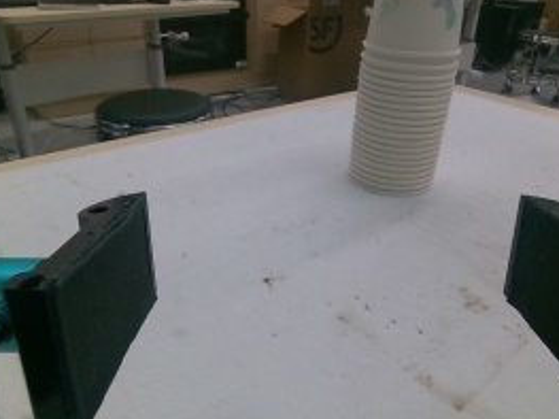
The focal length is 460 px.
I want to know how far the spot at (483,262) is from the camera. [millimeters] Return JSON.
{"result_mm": 290}
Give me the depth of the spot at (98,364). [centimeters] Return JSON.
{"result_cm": 7.8}
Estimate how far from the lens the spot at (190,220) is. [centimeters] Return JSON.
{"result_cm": 32.7}
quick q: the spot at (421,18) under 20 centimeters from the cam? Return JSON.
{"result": false}
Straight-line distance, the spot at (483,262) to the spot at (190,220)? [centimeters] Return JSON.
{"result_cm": 19.8}
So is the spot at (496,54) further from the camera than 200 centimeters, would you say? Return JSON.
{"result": true}
